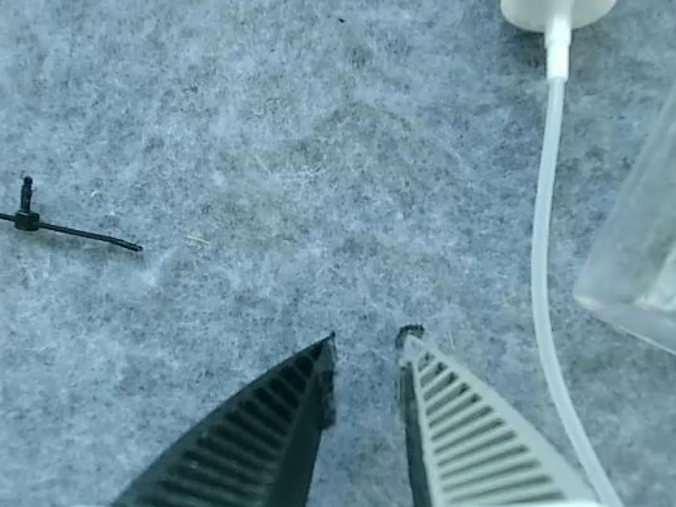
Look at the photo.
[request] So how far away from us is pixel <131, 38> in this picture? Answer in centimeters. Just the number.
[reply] 16
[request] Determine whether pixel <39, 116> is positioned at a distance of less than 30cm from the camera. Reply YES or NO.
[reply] YES
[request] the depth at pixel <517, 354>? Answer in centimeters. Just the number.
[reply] 13
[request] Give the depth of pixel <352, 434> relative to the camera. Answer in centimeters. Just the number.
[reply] 13
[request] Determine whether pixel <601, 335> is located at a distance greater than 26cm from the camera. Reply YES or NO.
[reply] NO
